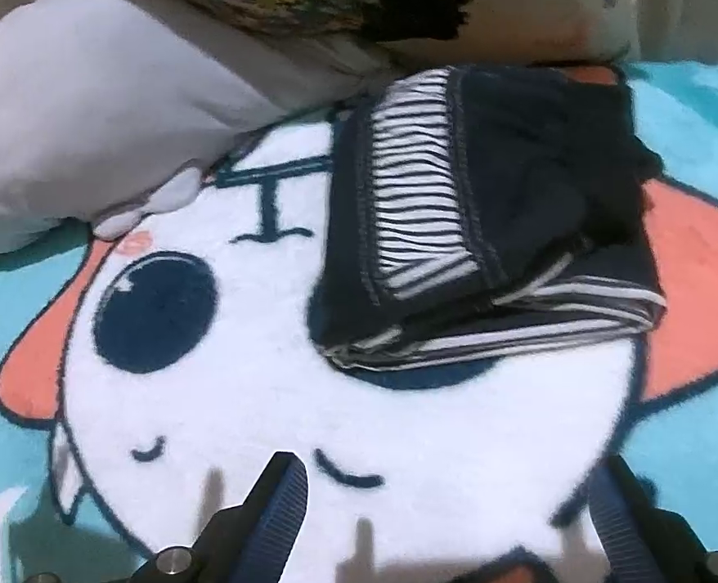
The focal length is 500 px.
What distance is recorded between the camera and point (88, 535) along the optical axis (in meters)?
0.22

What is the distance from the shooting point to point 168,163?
334 millimetres

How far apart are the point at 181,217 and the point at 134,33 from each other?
134mm

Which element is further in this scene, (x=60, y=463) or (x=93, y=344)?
(x=93, y=344)

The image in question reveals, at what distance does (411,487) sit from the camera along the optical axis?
0.607ft

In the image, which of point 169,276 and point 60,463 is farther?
point 169,276

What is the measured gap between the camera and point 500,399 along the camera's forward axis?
19.6cm

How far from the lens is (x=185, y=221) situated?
0.33 metres

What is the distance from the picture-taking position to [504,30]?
0.938 feet

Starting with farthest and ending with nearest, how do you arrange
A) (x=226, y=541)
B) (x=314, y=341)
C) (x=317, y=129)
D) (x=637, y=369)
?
(x=317, y=129) → (x=314, y=341) → (x=637, y=369) → (x=226, y=541)

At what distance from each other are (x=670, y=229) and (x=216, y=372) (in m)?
0.24

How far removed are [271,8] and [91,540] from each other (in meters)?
0.32

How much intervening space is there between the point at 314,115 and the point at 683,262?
0.26 meters

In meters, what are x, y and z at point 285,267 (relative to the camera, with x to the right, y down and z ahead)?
(-0.041, -0.013, 0.277)

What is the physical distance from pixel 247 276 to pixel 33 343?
18.9 cm

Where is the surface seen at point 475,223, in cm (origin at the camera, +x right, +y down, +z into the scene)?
(4.8, -2.9, 20.4)

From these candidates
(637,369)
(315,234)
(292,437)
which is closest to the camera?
(637,369)

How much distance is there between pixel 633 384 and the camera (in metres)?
0.18

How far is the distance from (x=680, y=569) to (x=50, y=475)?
12.11 inches

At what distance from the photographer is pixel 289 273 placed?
273mm

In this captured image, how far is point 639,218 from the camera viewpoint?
0.18 m

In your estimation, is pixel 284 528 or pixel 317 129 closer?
pixel 284 528

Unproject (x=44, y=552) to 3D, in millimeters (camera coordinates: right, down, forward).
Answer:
(-188, 140, 217)
